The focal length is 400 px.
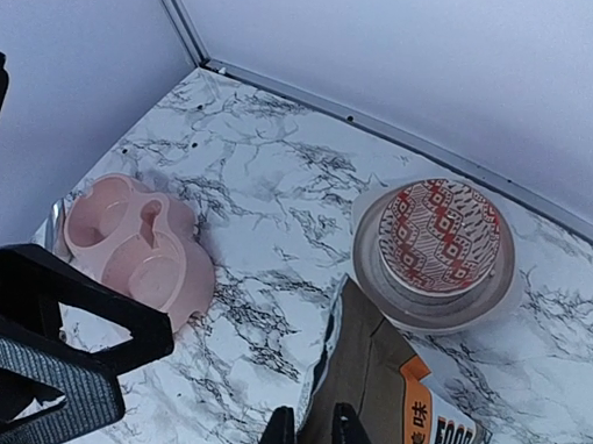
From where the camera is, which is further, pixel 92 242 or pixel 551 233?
pixel 92 242

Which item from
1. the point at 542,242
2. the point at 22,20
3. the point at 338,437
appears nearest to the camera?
the point at 338,437

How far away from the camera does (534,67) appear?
1.071 feet

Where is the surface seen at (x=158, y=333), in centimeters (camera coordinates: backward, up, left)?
(-13.5, -4.0, 5.0)

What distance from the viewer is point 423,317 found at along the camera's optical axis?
0.395 metres

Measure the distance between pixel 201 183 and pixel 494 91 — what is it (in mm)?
418

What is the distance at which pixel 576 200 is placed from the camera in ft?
1.330

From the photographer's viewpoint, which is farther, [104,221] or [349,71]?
[104,221]

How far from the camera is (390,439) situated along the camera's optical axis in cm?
12.2

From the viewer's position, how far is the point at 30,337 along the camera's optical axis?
0.283 ft

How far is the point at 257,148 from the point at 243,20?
22.4 centimetres

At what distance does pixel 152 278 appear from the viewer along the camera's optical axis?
20.04 inches

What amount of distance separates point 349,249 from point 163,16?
592 mm

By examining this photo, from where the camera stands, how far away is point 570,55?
285mm

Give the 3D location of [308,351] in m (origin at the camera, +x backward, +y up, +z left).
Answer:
(-0.418, -0.140, -0.013)

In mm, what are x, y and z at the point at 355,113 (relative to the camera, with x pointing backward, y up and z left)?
(-587, 164, -88)

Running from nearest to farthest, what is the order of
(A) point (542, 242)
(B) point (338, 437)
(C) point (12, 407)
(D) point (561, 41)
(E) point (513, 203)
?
(B) point (338, 437) → (C) point (12, 407) → (D) point (561, 41) → (A) point (542, 242) → (E) point (513, 203)

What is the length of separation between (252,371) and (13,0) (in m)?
0.664

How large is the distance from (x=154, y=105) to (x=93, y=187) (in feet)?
0.922

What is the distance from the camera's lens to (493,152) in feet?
1.511

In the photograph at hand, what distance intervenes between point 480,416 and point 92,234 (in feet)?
1.915

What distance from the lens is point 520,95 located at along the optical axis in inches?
14.40
